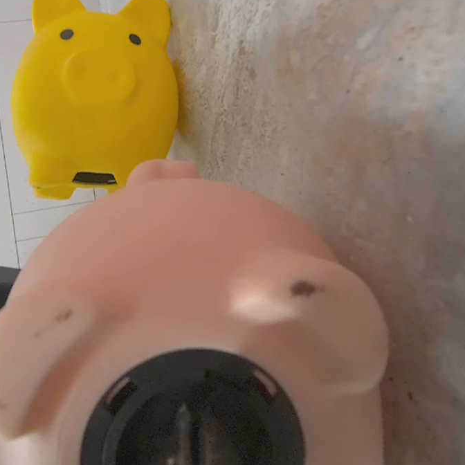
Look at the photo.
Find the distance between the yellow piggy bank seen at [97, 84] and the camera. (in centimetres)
Its depth is about 25.1 centimetres.
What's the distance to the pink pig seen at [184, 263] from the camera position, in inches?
3.8 inches, roughly.
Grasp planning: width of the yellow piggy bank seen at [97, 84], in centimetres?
9.5 centimetres, roughly.
